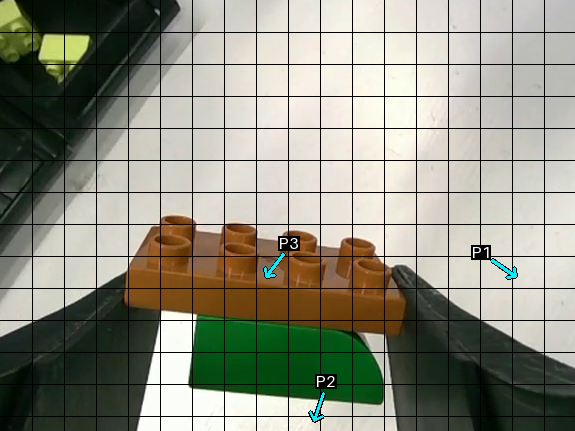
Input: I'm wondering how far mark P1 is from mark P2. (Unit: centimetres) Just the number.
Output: 14.2
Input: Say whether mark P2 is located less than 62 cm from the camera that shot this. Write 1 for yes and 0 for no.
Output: 1
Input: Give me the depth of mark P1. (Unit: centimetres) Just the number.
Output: 29.8
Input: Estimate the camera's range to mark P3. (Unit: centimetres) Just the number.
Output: 11.7
